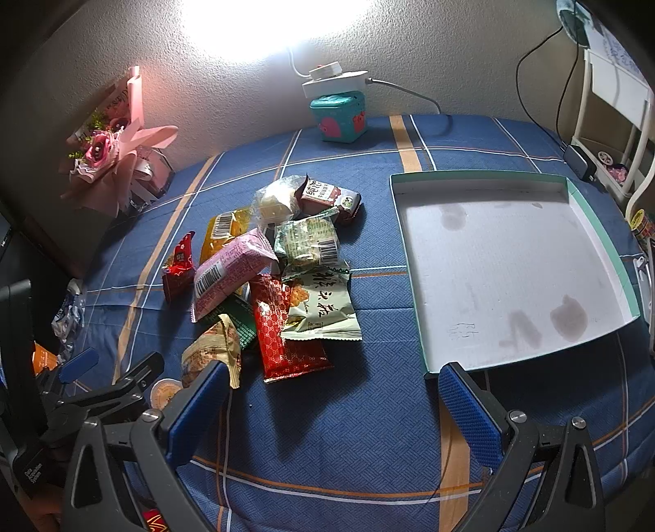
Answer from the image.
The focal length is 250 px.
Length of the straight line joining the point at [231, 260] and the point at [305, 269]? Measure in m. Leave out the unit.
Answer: 0.07
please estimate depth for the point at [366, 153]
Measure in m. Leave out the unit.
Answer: 0.36
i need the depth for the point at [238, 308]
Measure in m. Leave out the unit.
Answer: 0.24
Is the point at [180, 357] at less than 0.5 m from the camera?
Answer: yes
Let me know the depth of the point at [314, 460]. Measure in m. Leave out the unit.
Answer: 0.17
